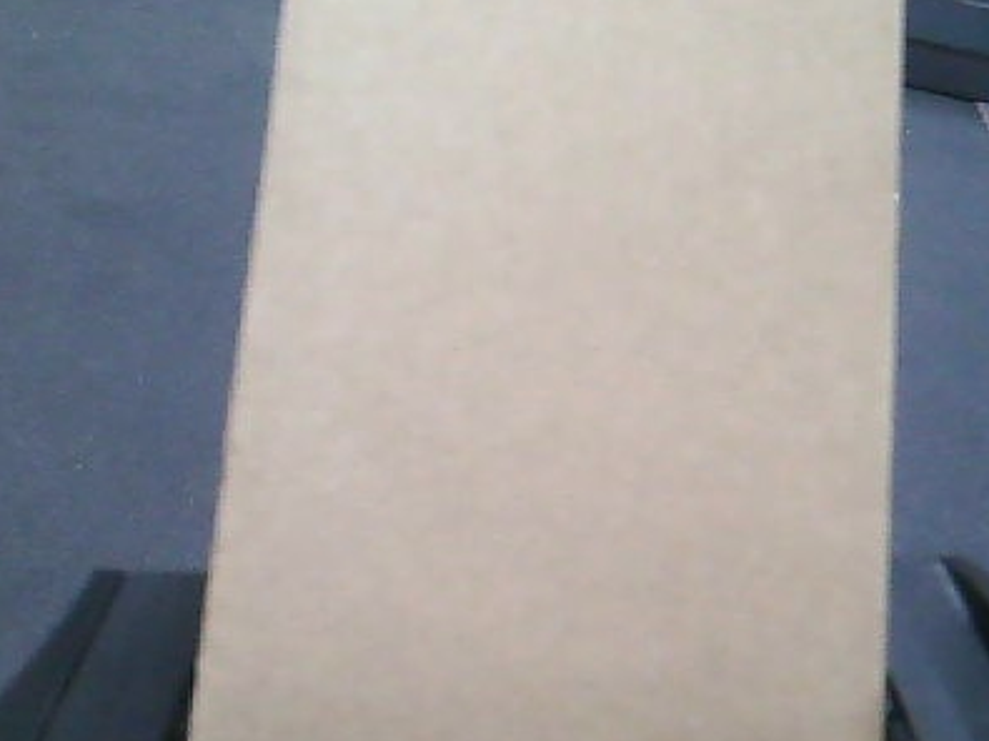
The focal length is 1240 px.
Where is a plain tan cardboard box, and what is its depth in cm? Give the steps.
Pixel: (544, 664)
Edges: (244, 342), (890, 360)
Apparent size = sqrt((890 - 244)^2 + (360 - 342)^2) = 646 px
Physical size: about 4.5 cm
Distance from the camera = focal length * physical size / apparent size = 1240 * 4.5 / 646 = 8.6 cm
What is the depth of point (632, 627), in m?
0.081
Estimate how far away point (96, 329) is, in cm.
57.5
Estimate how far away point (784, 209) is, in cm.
8.7
